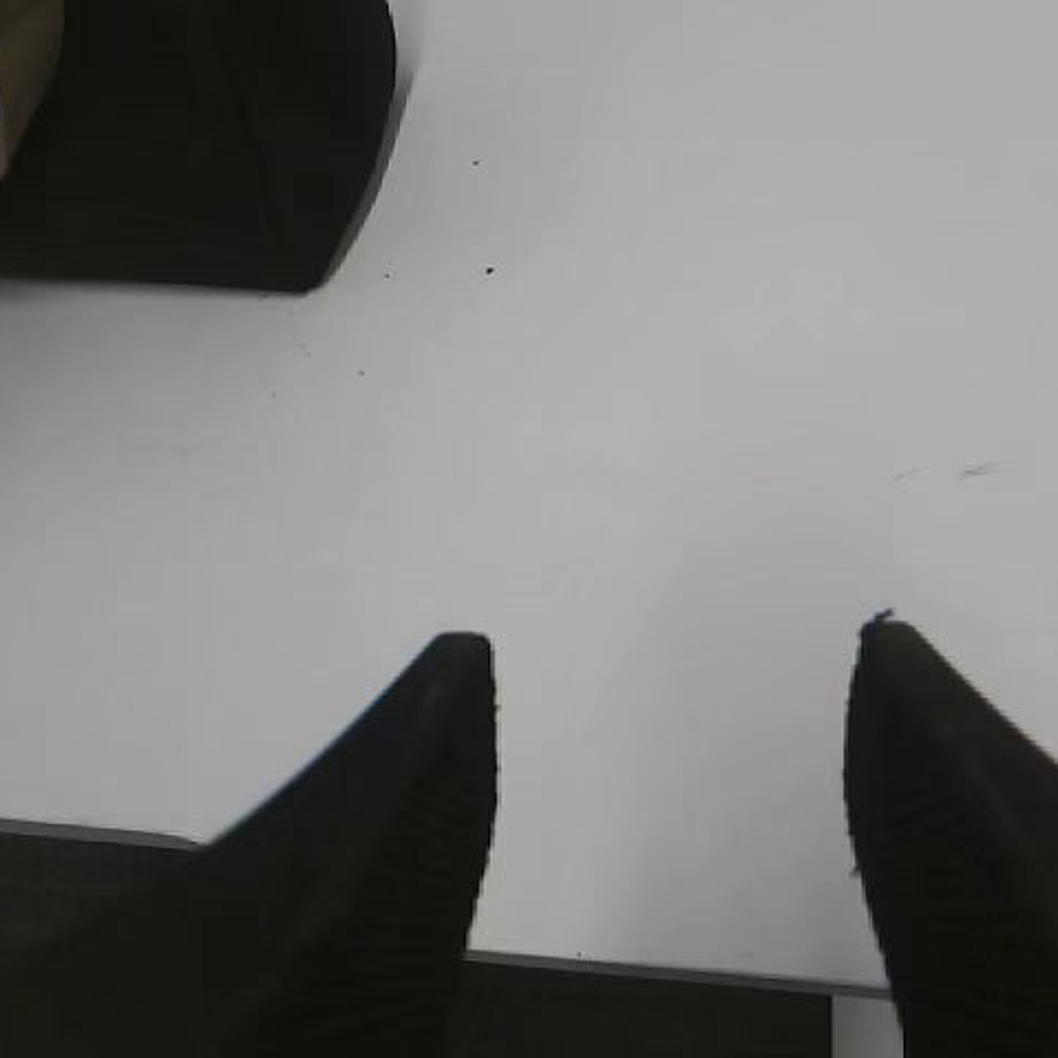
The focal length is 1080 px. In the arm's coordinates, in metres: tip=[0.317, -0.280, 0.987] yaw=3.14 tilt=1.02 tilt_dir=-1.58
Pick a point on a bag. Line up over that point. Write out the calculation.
Bag: at (7, 76)
Going straight down, the gripper lands at: (660, 1021)
Offset right in the image ≈ -0.195 m
Offset up in the image ≈ 0.244 m
Image right, in the arm's axes = (cos(yaw), sin(yaw)) = (cos(3.14), sin(3.14)) = (-1.000, 0.002)
Image up, in the arm's axes = (-sin(yaw), cos(yaw)) = (-0.002, -1.000)
Move = offset right * image right + offset up * image up = -0.195 * (-1.000, 0.002) + 0.244 * (-0.002, -1.000) = (0.195, -0.244) m
Target = tip + move = (0.317, -0.280) + (0.195, -0.244) = (0.512, -0.524) m
Distance to move = sqrt(0.195^2 + (-0.244)^2) = 0.312 m
Lined up already (within 0.02 m)? 0.312 >= 0.02, so no
